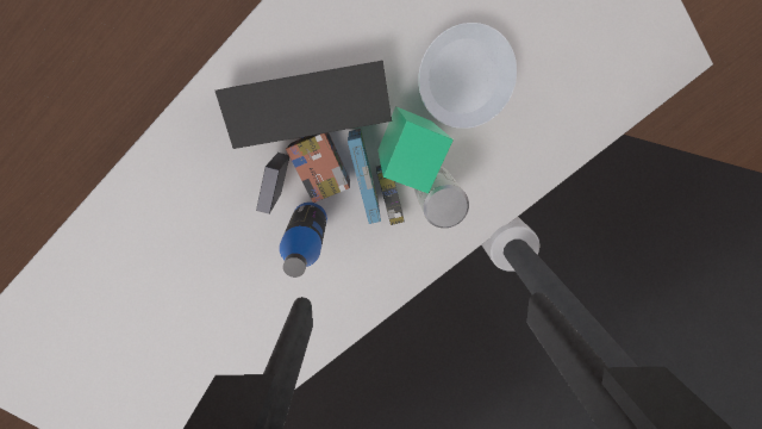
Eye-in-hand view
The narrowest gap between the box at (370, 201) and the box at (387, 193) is 10 mm.
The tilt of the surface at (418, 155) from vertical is 90°.
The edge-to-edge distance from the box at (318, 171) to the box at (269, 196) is 10 mm.
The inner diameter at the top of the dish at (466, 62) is 144 mm.
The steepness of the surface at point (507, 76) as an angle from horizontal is 51°.
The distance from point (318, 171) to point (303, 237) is 112 mm.
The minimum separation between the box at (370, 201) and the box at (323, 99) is 12 mm.
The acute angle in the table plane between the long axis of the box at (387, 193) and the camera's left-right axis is 76°.
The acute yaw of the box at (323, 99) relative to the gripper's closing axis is 8°.
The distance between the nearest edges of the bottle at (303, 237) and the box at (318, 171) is 17 mm.
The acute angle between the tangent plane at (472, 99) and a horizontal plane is 0°.
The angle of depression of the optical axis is 68°.
